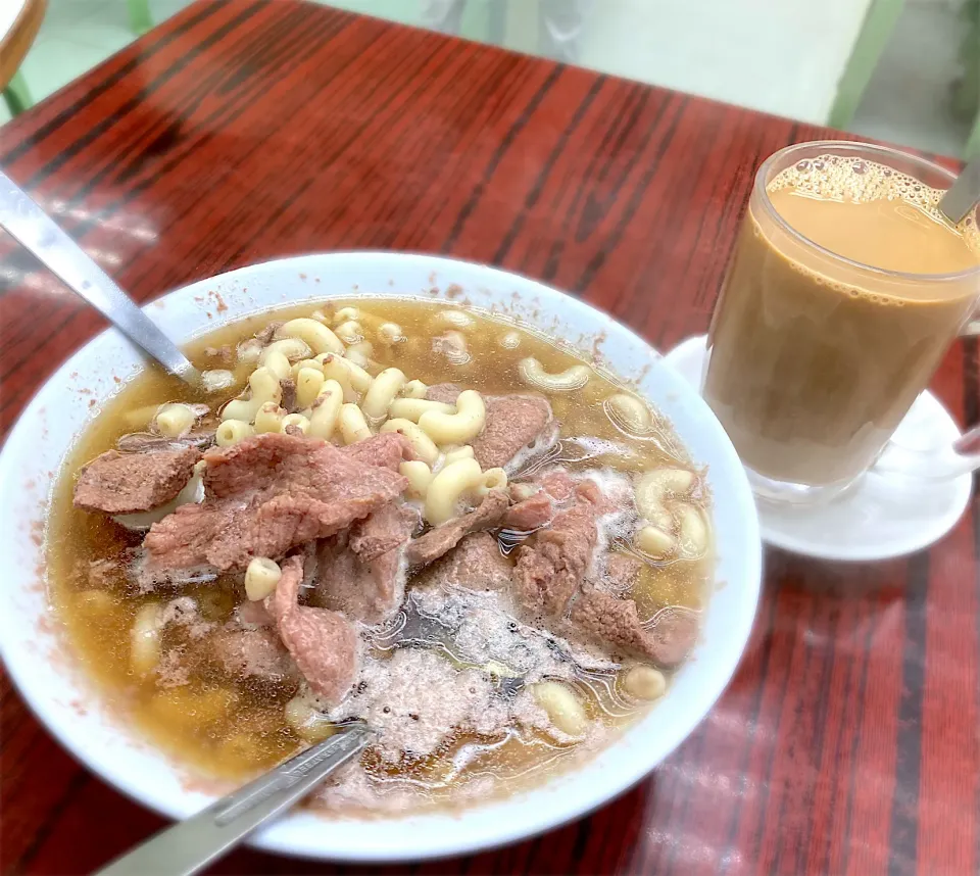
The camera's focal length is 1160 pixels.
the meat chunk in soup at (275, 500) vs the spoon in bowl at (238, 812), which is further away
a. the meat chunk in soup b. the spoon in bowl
a
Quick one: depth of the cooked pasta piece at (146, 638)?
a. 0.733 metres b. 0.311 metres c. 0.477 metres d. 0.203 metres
b
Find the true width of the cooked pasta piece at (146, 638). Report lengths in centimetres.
0.8 centimetres
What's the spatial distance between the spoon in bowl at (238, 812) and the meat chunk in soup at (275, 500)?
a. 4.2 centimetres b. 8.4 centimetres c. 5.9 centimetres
b
